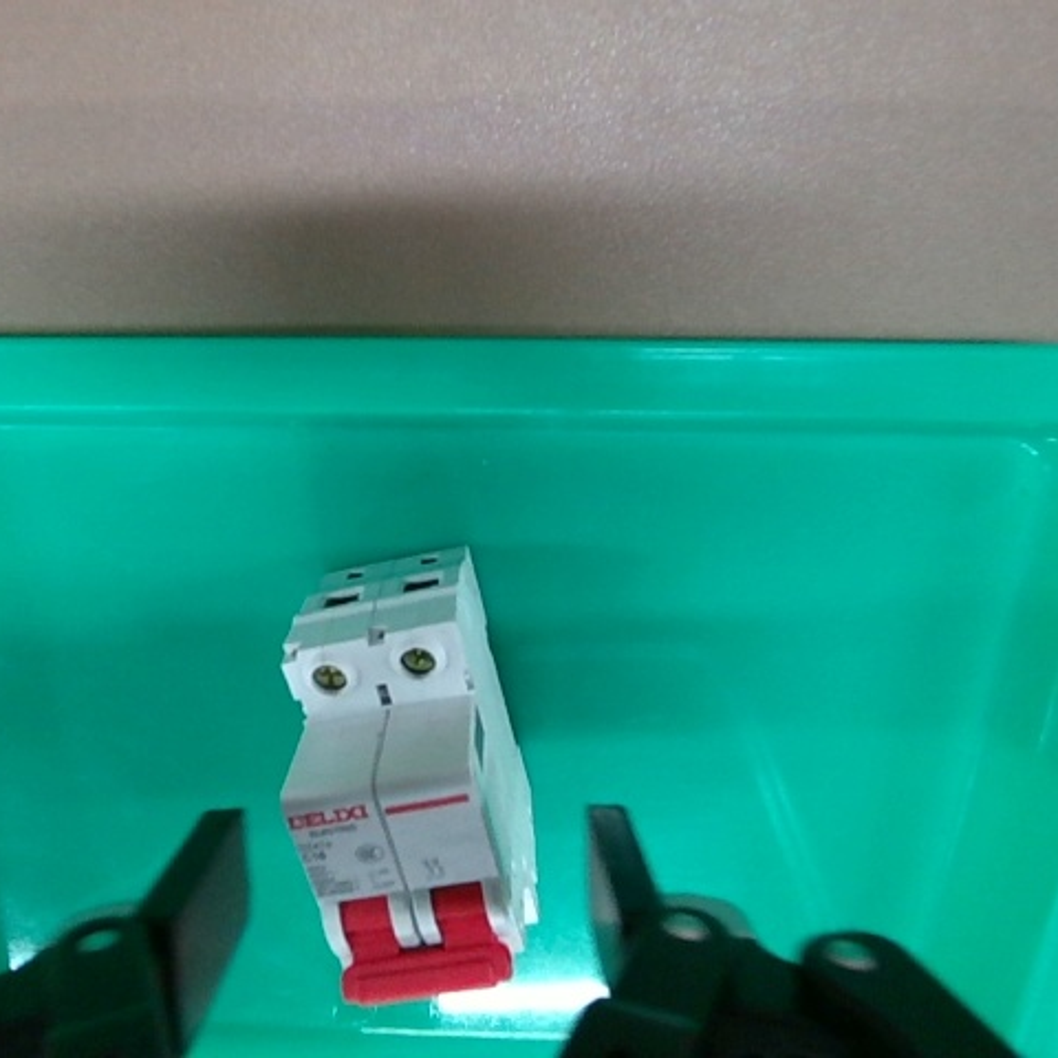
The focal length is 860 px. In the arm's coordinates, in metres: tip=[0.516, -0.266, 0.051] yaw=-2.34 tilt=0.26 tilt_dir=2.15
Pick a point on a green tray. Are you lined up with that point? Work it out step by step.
Green tray: at (825, 600)
Where the gripper would land: (414, 843)
Gap right in the picture ~ 0.094 m
Gap up in the picture ~ 0.025 m
Picture right, in the arm's axes = (cos(yaw), sin(yaw)) = (cos(-2.34), sin(-2.34)) = (-0.696, -0.718)
Picture up, in the arm's axes = (-sin(yaw), cos(yaw)) = (0.718, -0.696)
Move = gap right * picture right + gap up * picture up = 0.094 * (-0.696, -0.718) + 0.025 * (0.718, -0.696) = (-0.047, -0.085) m
New position = tip + move = (0.516, -0.266) + (-0.047, -0.085) = (0.469, -0.351) m
Distance to move = sqrt((-0.047)**2 + (-0.085)**2) = 0.097 m
Lined up (within 0.02 m)? 0.097 >= 0.02, so no
